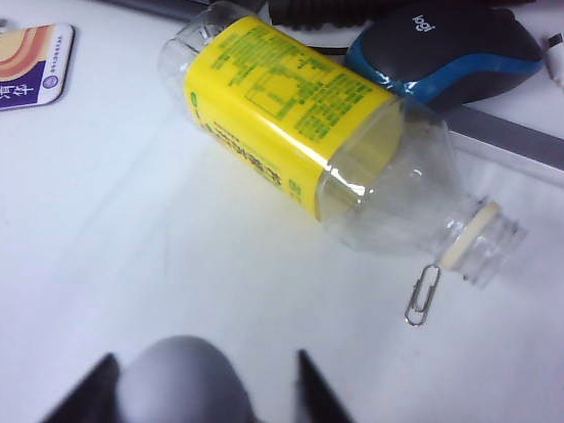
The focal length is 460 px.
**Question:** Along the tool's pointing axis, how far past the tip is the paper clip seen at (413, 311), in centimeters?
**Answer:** 7.9 cm

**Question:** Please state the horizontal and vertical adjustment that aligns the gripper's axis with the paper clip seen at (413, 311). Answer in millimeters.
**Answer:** 75 mm to the right and 72 mm down

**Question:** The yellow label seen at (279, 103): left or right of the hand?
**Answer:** right

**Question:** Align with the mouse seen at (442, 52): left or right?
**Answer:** right

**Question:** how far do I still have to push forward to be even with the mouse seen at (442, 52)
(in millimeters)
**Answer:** 146 mm

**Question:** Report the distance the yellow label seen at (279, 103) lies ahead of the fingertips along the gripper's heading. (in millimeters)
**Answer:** 118 mm

